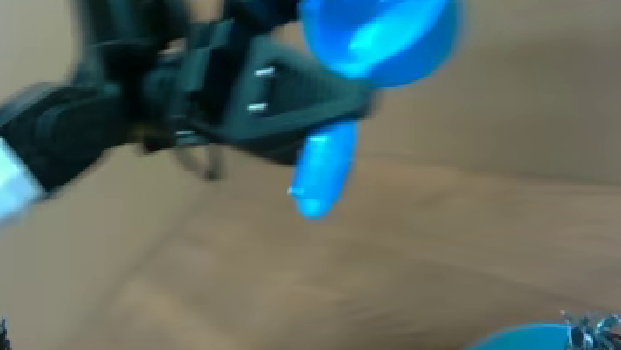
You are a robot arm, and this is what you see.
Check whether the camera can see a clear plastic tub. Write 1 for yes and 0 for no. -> 0
